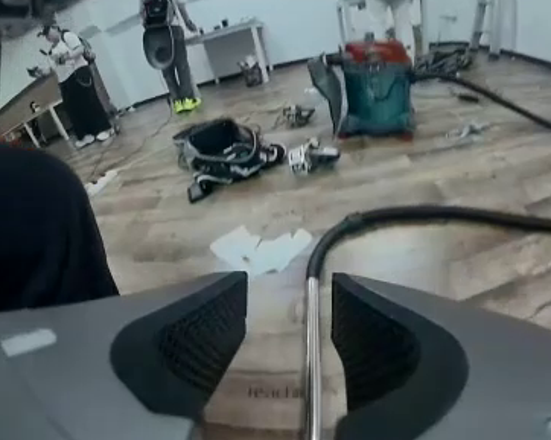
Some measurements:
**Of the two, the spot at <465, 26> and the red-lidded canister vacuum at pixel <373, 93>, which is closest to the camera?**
red-lidded canister vacuum at pixel <373, 93>

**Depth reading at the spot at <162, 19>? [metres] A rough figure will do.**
1.5

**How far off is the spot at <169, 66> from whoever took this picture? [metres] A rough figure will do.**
1.9

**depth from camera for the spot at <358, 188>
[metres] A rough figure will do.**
0.8

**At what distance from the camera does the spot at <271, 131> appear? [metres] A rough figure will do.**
1.3

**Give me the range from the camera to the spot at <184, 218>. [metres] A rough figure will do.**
0.9

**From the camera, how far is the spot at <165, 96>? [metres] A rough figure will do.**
3.2

